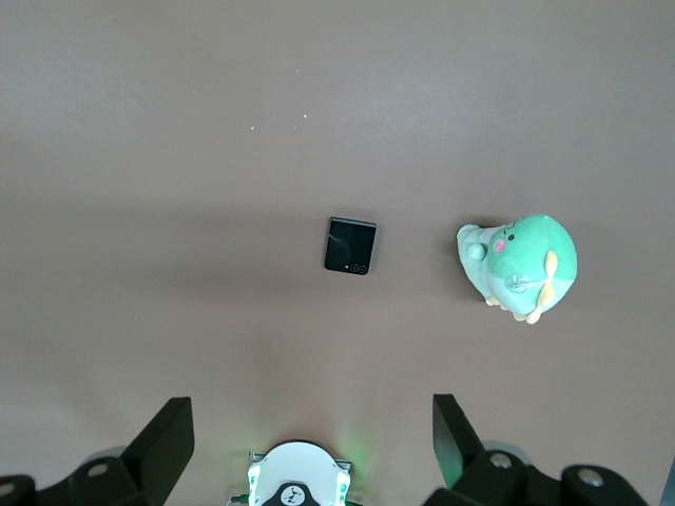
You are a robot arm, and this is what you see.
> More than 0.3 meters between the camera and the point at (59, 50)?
Yes
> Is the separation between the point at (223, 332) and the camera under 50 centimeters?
No
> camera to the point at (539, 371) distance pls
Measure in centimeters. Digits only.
69.3
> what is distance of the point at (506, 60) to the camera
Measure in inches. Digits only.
22.6
